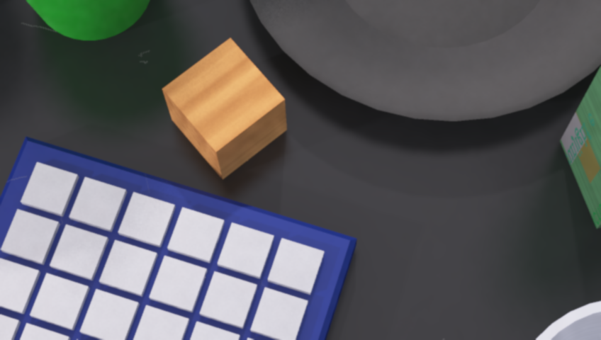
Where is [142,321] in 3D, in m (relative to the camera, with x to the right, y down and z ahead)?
(-0.056, 0.054, 0.435)

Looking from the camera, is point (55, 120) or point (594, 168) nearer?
point (594, 168)

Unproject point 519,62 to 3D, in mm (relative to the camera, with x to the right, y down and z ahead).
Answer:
(84, -41, 470)

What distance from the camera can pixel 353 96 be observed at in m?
0.459

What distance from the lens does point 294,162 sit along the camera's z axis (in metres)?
0.471

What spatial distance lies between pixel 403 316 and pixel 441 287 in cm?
1.8

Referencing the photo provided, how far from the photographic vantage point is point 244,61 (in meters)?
0.450

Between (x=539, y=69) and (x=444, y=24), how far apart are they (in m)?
0.043

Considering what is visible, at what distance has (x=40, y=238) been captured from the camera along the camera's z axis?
1.459ft

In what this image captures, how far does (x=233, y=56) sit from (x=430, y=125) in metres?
0.082

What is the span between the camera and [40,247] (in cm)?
44.4

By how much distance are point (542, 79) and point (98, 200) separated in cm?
17.1

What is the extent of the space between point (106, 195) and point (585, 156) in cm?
17.5

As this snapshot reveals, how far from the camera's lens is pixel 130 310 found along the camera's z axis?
0.436m

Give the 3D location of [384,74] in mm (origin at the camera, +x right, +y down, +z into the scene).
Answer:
(32, -36, 468)

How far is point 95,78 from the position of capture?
0.483 meters

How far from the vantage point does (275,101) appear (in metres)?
0.445

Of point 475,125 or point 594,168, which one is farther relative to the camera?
point 475,125

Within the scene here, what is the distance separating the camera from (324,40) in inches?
18.58
